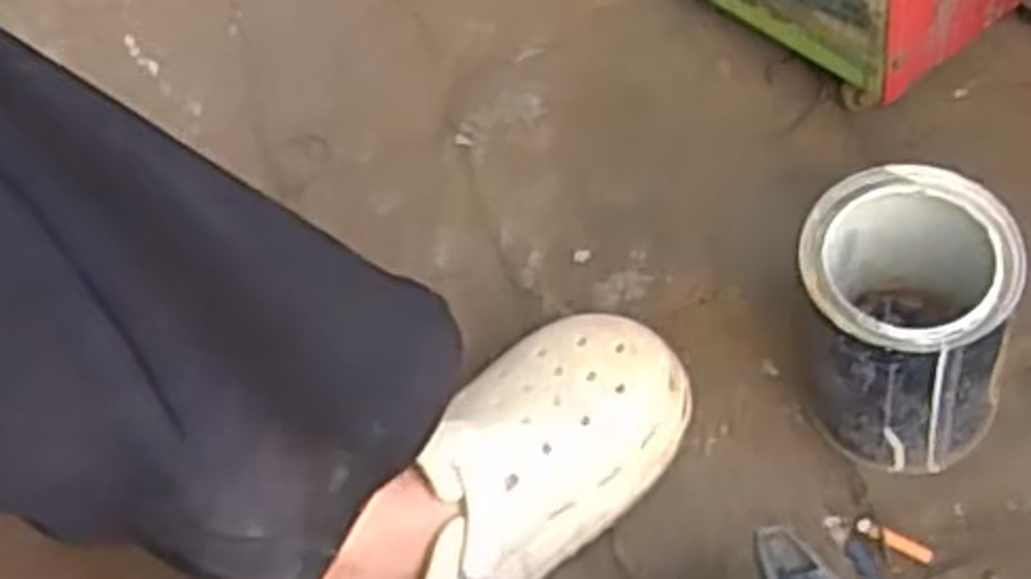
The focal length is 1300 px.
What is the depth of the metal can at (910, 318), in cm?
67.3
